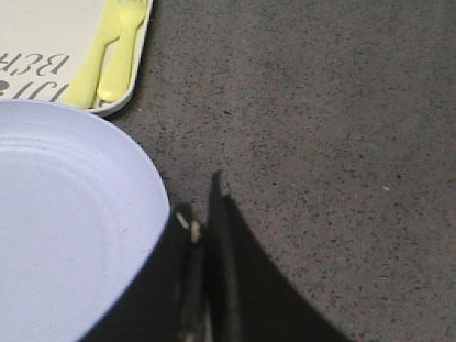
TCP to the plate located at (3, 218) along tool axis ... 182 mm
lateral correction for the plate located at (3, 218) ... Left
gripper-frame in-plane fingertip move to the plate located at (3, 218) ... Left 119 mm, down 114 mm
